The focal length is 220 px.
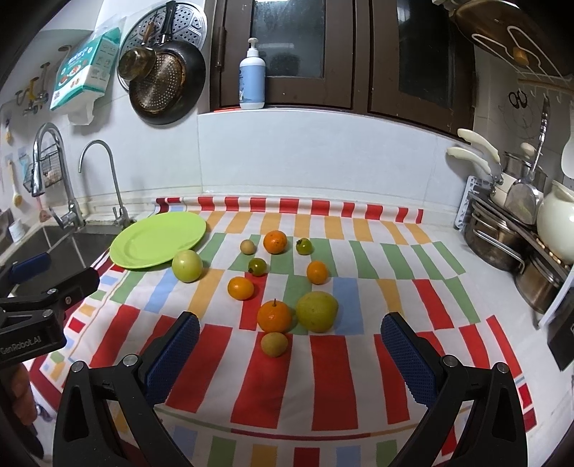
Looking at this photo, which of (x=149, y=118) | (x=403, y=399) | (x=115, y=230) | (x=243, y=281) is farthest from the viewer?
(x=115, y=230)

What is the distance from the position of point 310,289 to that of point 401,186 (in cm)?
38.2

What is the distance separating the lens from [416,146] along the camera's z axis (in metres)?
0.438

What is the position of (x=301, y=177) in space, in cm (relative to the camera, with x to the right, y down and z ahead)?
(2.6, -16.6, 50.8)

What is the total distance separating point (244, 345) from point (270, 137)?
42.6 centimetres

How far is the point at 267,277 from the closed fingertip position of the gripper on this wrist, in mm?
209

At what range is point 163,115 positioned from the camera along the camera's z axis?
0.393 m

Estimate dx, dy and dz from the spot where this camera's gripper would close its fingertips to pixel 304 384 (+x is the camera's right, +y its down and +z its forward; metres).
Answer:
(0.013, 0.103, 0.065)

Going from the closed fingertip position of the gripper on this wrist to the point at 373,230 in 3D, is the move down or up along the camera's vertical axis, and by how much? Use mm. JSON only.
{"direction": "up", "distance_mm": 74}

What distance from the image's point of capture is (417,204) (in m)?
0.518

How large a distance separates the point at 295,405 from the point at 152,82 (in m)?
0.646

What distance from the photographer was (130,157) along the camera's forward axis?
476mm

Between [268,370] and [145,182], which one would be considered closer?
[268,370]

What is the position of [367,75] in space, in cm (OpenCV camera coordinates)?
(19.5, -43.1, 40.7)

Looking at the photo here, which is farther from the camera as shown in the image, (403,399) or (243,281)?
(243,281)

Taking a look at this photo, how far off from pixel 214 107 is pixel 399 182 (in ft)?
1.690

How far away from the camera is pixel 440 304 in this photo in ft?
0.934

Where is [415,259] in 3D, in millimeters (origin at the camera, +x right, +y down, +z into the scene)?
(245, 25, 384)

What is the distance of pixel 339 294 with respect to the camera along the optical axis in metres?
0.308

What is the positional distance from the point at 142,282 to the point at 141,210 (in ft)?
1.184

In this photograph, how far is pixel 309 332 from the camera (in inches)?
9.91

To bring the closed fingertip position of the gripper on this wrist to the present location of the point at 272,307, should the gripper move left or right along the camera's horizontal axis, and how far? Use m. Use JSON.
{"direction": "left", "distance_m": 0.021}

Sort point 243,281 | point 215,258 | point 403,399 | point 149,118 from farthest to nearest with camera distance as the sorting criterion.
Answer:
point 149,118 → point 215,258 → point 243,281 → point 403,399

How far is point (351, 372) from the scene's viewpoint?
20.5cm

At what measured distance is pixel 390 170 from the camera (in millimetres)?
480

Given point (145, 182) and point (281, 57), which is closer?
point (281, 57)

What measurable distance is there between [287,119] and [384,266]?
36.7 centimetres
